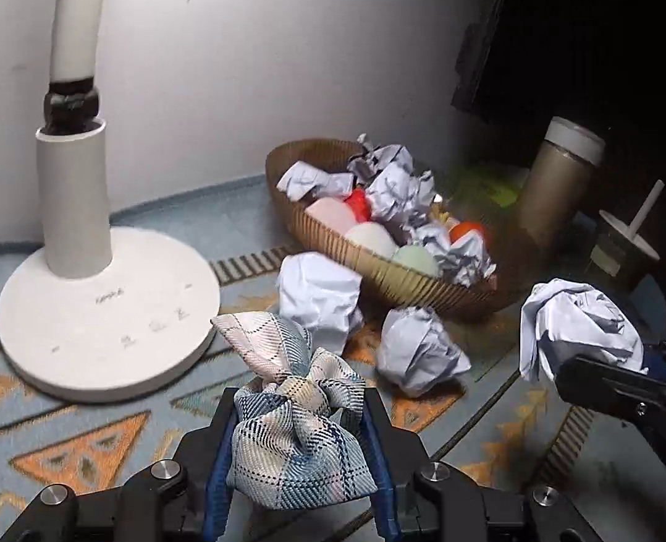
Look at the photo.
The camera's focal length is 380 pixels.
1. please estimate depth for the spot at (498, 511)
~6.1 cm
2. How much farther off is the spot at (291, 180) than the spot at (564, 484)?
~11.5 cm
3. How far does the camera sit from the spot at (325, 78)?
~35.8 cm
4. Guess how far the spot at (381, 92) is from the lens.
~41.8 cm
